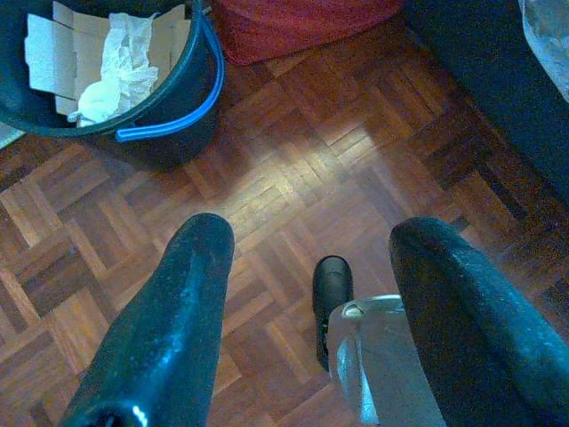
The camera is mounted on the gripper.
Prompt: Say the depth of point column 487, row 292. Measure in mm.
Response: roughly 63 millimetres

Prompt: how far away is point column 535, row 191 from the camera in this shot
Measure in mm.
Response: roughly 659 millimetres

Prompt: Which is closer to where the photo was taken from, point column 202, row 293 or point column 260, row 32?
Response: point column 202, row 293

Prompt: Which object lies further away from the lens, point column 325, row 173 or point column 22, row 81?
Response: point column 325, row 173

